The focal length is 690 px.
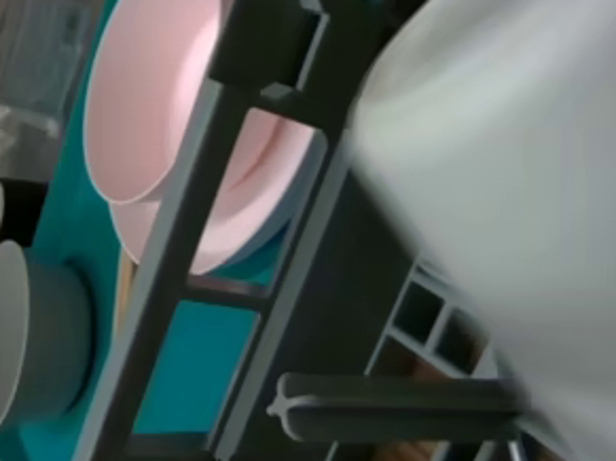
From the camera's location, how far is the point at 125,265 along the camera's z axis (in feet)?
1.219

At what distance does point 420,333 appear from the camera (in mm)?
222

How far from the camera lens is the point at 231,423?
0.201m

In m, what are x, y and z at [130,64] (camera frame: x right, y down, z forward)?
(-0.092, -0.085, 0.345)

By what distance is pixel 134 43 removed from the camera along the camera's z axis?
1.122 feet

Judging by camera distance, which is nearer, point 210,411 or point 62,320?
point 210,411

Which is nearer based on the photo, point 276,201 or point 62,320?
point 276,201

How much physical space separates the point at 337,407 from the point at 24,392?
0.932ft

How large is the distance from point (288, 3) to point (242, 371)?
0.332 ft

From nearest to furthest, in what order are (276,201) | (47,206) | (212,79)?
(212,79) → (276,201) → (47,206)

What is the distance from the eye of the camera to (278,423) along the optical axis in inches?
8.16

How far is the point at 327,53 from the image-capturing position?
17.2 cm

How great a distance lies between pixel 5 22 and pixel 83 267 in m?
0.163

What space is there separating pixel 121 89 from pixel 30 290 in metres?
0.124

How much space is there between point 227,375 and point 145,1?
0.609ft

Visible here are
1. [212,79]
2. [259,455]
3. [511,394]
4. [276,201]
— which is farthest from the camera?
[276,201]

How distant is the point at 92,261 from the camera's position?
0.423 metres

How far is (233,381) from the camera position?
0.198m

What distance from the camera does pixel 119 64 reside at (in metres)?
0.344

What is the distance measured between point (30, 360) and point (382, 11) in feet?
0.924

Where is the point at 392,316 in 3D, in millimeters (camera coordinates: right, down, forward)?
(25, 26, 217)

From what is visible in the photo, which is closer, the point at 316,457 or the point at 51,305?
the point at 316,457

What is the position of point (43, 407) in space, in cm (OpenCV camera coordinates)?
(-15.3, 10.2, 37.9)
